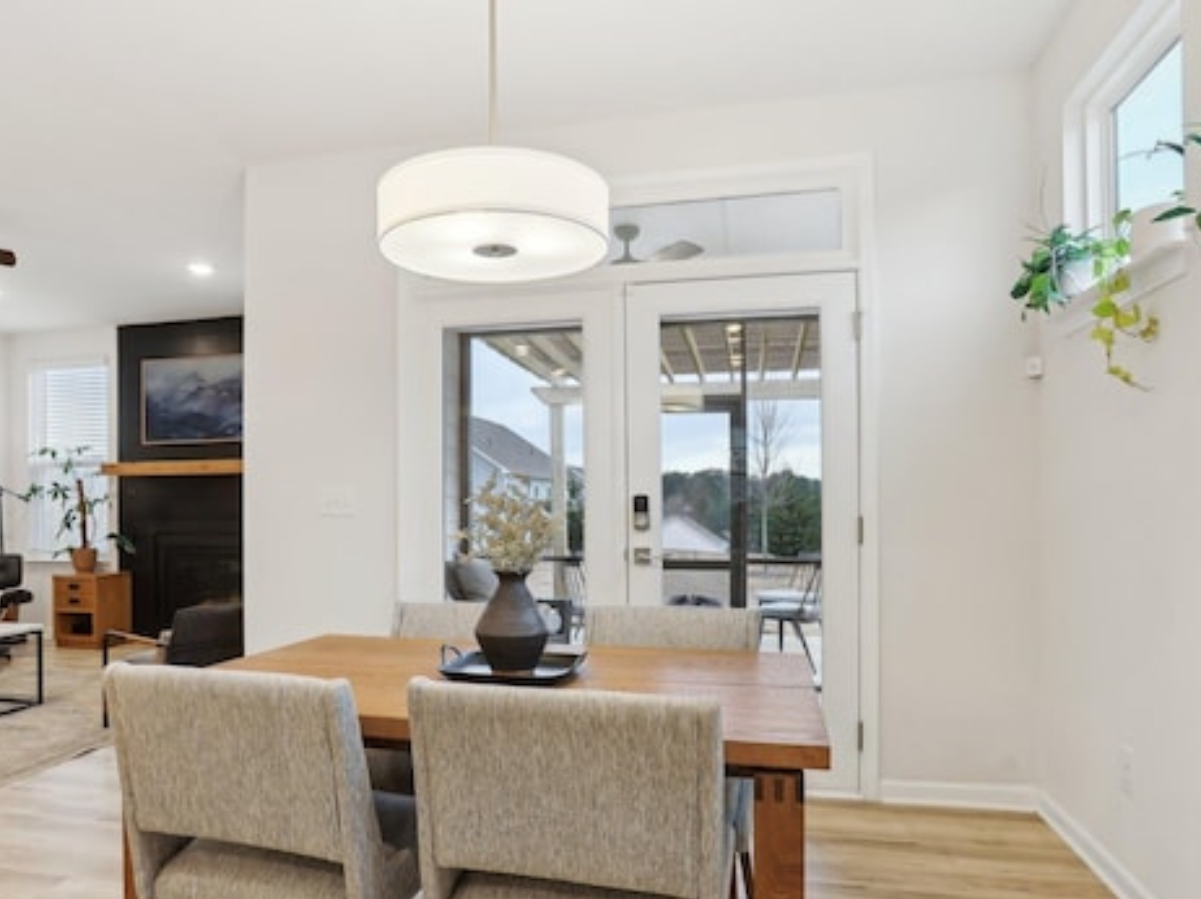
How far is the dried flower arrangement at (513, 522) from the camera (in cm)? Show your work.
Endpoints: (508, 482), (508, 572)
Real size ≈ 20.2 cm
Size in pixels = 572 − 482 = 90 px
Focal length ≈ 810 px
Depth = focal length × real size / size in pixels = 810 × 20.2 / 90 = 181.8 cm
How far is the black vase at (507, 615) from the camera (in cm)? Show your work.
Endpoints: (511, 570), (511, 673)
Real size ≈ 23.6 cm
Size in pixels = 673 − 570 = 103 px
Depth = focal length × real size / size in pixels = 810 × 23.6 / 103 = 185.6 cm
